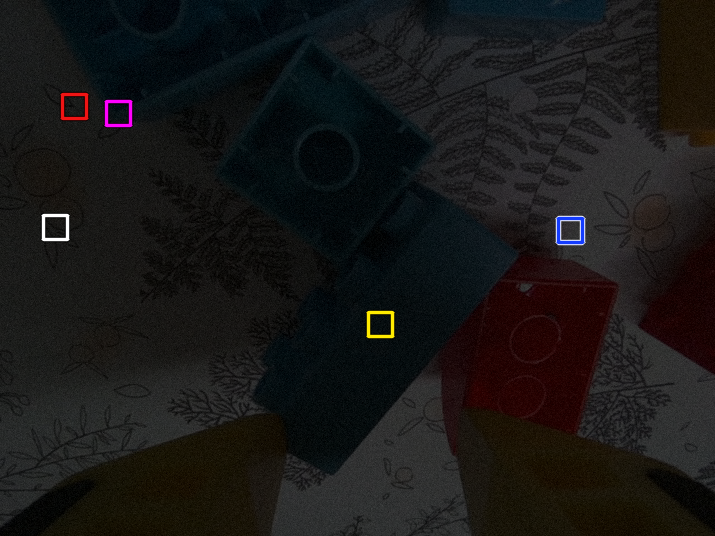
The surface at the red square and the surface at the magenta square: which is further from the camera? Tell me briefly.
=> The surface at the red square is farther.
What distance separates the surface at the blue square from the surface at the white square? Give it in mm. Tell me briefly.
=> About 132 mm apart.
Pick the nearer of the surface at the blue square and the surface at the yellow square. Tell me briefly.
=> The surface at the yellow square is closer to the camera.
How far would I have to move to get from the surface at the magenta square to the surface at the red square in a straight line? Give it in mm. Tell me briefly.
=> My estimate is 31 mm.
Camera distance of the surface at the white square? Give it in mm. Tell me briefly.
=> Somewhere near 106 mm.
